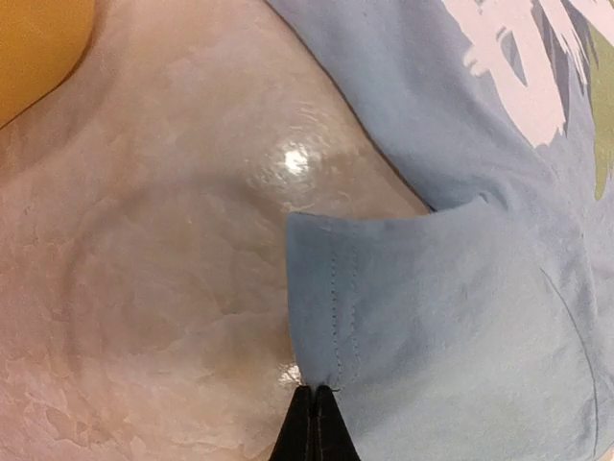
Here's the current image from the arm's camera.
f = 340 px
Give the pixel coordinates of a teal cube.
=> This photo doesn't show any teal cube.
Quick check: how far is point (447, 279) from the glossy worktop located at (163, 268)? (Unit: meters)
=> Approximately 0.123 meters.
